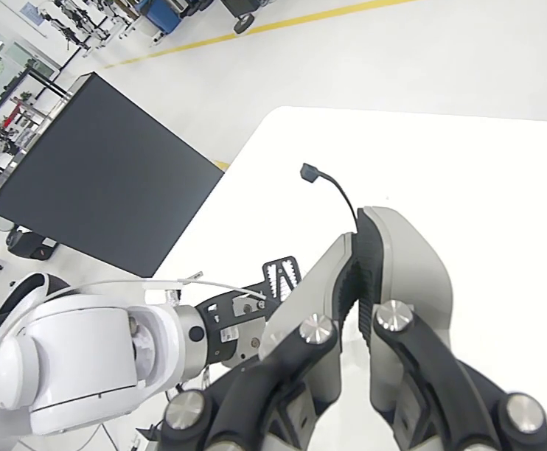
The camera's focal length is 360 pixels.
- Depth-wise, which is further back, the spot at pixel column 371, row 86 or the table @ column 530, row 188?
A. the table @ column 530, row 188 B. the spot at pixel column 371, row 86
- B. the spot at pixel column 371, row 86
